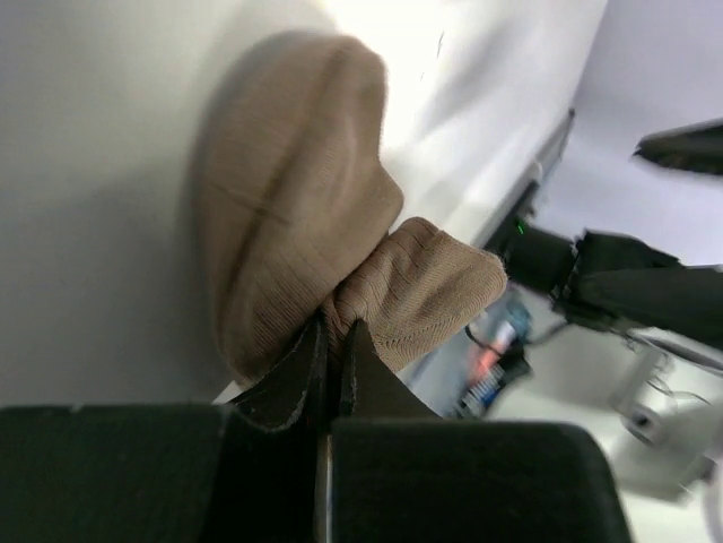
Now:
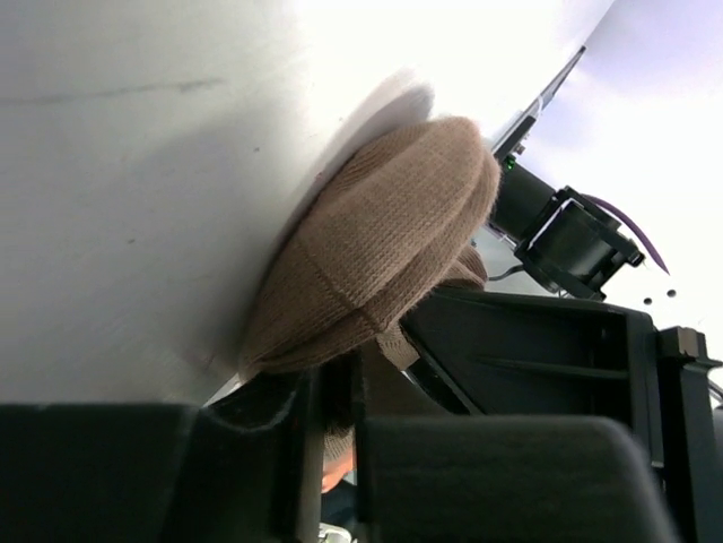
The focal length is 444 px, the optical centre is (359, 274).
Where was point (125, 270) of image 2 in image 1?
[65, 306]
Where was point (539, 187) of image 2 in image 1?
[554, 241]
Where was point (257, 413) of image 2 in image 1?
on the gripper
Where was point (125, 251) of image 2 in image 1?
[60, 291]
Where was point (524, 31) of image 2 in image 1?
[447, 107]
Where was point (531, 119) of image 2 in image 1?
[536, 184]
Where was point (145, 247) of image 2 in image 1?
[77, 289]
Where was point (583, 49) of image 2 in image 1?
[572, 113]
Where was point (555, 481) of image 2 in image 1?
on the gripper
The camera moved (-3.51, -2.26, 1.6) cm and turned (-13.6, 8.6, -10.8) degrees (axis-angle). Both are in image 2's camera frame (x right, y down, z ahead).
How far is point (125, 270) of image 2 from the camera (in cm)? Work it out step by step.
Match in image 1: (65, 306)
Lens distortion: small
Corrected for the turn = (65, 306) rotated by (13.6, -8.6, 10.8) degrees = (-43, 126)
Shift in x = -43 - 125 = -168 px
Pixels from centre = -43 - 359 = -402 px
Depth = (focal length * move right - pixels from centre * move ahead) / shift = (444 * (-3.51) - (-402) * 1.6) / (-168) = (-1558.44 - (-643.2)) / (-168) = -915.24 / (-168) = 5.4 cm
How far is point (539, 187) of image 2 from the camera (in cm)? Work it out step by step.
Match in image 1: (554, 241)
Lens distortion: small
Corrected for the turn = (554, 241) rotated by (13.6, -8.6, 10.8) degrees = (497, 168)
Shift in x = 497 - 539 = -42 px
Pixels from centre = 497 - 359 = 138 px
Depth = (focal length * move right - pixels from centre * move ahead) / shift = (444 * (-3.51) - 138 * 1.6) / (-42) = (-1558.44 - 220.8) / (-42) = -1779.24 / (-42) = 42.4 cm
